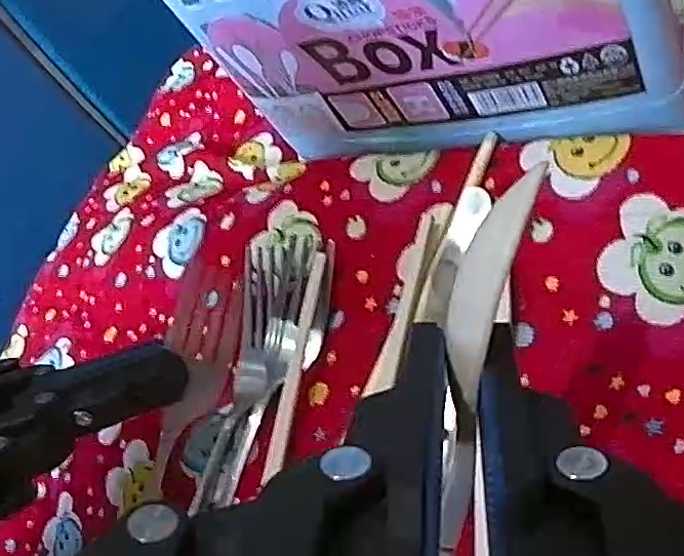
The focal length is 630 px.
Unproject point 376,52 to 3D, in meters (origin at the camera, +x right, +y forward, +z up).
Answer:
(0.011, 0.206, 0.077)

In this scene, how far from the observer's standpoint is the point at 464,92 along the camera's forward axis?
210mm

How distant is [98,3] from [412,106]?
0.54 m

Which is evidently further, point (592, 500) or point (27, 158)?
point (27, 158)

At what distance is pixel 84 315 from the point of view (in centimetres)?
34.1

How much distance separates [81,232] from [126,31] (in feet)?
1.19

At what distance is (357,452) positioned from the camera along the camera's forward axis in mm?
83

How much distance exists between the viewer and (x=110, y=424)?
0.19 metres

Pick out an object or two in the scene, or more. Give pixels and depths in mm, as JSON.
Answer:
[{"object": "silver knife", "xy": [493, 272], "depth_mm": 107}, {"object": "light blue utensil box", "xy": [455, 2], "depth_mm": 175}]

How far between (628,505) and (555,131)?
0.559 feet

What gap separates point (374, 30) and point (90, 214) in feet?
0.90

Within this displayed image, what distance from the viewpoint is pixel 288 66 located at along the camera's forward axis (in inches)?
9.17

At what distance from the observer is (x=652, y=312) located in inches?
6.49

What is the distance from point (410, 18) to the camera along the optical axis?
0.597ft

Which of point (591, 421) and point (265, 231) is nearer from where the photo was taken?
point (591, 421)

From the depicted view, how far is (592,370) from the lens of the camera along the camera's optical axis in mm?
170

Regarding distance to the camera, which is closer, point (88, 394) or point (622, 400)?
point (622, 400)

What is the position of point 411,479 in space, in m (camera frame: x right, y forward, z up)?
(0.008, 0.079, -0.027)
